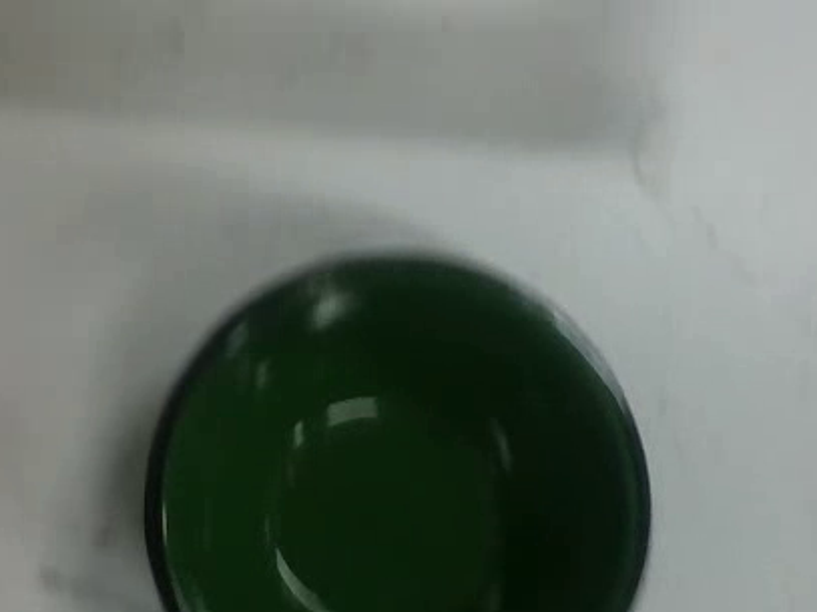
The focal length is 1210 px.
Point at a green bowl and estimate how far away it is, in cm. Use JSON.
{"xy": [398, 500], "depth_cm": 43.2}
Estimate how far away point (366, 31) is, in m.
0.448
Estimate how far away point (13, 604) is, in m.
0.429
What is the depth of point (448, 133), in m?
0.448
